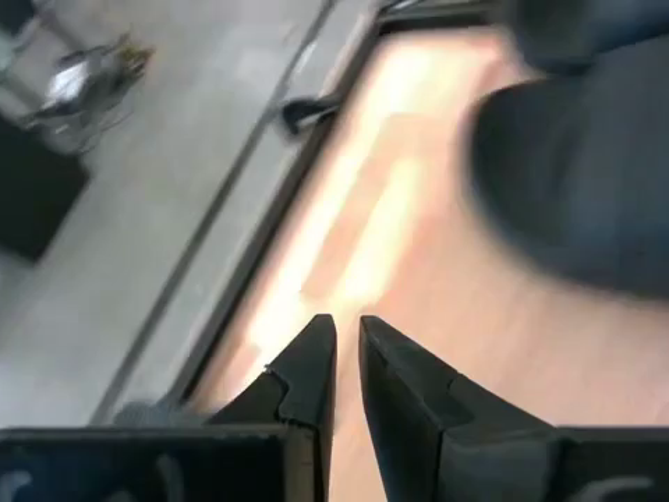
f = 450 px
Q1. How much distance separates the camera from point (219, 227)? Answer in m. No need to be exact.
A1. 1.80 m

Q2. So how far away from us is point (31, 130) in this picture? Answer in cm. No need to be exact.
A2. 214 cm

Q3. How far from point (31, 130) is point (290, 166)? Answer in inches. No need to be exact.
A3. 89 in

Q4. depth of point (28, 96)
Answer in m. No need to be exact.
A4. 2.83 m

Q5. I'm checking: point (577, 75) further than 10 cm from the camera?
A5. yes

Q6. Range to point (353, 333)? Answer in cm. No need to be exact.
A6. 39 cm

